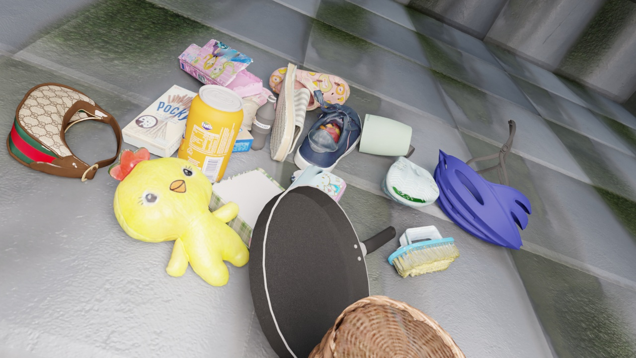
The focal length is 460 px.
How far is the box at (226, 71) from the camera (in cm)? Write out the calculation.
Edges: (186, 48), (264, 89)
Actual size across the line of sight ≈ 17.7 cm
Apparent size = √((264 − 186)² + (89 − 48)²) = 88 px
Depth = focal length × actual size / apparent size = 460 × 17.7 / 88 = 92.5 cm
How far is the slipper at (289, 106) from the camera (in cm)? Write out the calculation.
Edges: (296, 66), (275, 160)
Actual size across the line of sight ≈ 19.1 cm
Apparent size = √((296 − 275)² + (160 − 66)²) = 96 px
Depth = focal length × actual size / apparent size = 460 × 19.1 / 96 = 91.5 cm
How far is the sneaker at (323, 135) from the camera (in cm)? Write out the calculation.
Edges: (322, 93), (299, 169)
Actual size across the line of sight ≈ 16.6 cm
Apparent size = √((322 − 299)² + (169 − 93)²) = 79 px
Depth = focal length × actual size / apparent size = 460 × 16.6 / 79 = 96.7 cm
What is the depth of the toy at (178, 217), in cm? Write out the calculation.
Edges: (122, 151), (241, 266)
Actual size across the line of sight ≈ 21.5 cm
Apparent size = √((241 − 122)² + (266 − 151)²) = 165 px
Depth = focal length × actual size / apparent size = 460 × 21.5 / 165 = 59.9 cm
